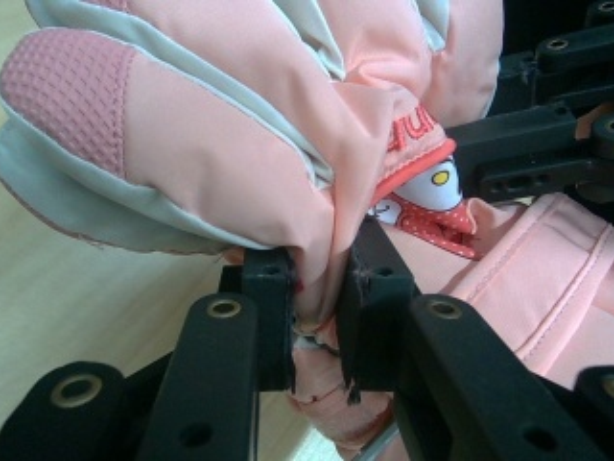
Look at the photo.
Q1. Which sits closer to the camera, the point at [319, 302] or the point at [484, 342], in this frame?
Options: the point at [319, 302] | the point at [484, 342]
A1. the point at [484, 342]

Q2. From this vantage point, how far off is the point at [419, 158]?
Options: 0.091 m | 0.048 m
A2. 0.091 m

Q3. camera to the point at [459, 383] longer than camera to the point at [108, 298]?
Options: Yes | No
A3. No

